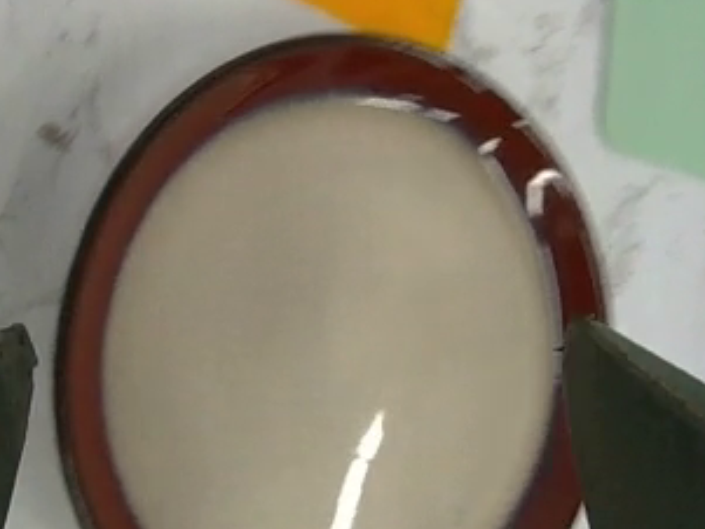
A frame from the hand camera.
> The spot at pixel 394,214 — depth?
32.4 centimeters
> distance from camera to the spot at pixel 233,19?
29.4 centimeters
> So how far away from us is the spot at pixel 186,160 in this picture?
26.6 centimeters
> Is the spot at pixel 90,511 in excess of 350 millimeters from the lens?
Nope
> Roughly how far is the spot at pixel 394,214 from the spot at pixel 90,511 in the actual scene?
14.6 centimeters
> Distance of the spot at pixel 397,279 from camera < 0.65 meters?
Yep
